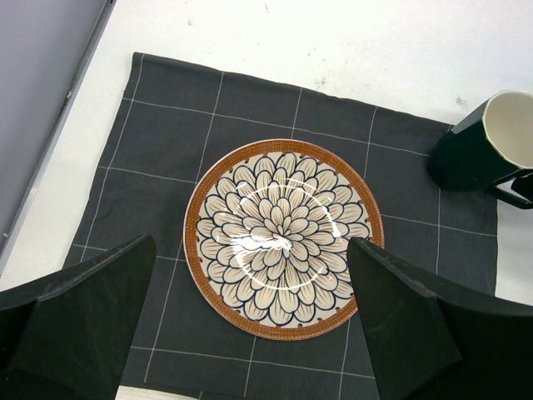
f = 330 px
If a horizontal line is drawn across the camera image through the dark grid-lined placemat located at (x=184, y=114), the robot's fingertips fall below it.
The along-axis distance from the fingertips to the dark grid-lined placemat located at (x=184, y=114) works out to 24.6 centimeters.
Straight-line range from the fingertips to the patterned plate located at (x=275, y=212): 21.2 centimeters.
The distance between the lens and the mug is 30.3 centimeters.
